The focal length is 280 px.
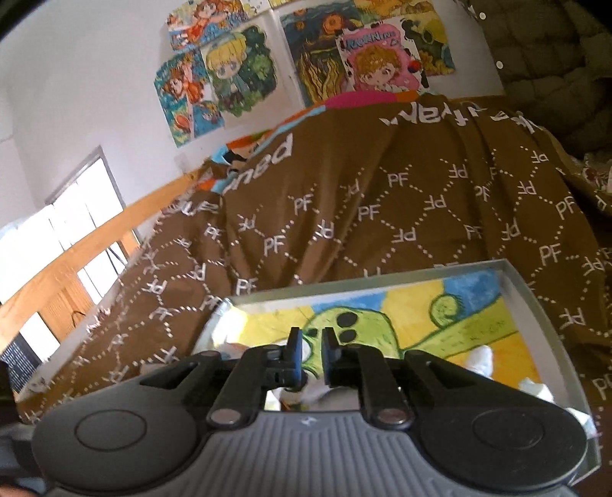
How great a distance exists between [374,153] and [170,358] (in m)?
0.409

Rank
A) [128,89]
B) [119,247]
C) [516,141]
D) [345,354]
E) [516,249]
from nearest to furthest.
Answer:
[345,354]
[516,249]
[516,141]
[119,247]
[128,89]

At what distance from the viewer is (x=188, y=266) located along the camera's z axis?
427 millimetres

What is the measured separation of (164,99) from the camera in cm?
89.7

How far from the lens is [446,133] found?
0.404m

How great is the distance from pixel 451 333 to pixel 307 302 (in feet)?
0.559

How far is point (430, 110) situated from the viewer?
439 mm

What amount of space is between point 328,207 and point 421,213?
5.27 inches

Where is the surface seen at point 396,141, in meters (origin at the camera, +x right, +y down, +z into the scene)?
(0.145, -0.208, 0.426)

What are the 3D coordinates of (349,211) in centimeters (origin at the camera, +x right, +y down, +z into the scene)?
(5.6, -7.6, 39.7)

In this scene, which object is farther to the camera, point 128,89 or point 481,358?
point 128,89

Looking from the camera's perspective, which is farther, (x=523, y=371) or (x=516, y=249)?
(x=516, y=249)

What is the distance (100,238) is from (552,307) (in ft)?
2.447

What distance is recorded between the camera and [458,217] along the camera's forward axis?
345 millimetres

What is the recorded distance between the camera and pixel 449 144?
39.4cm

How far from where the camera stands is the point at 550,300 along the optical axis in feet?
0.670

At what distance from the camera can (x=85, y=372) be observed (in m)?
0.247
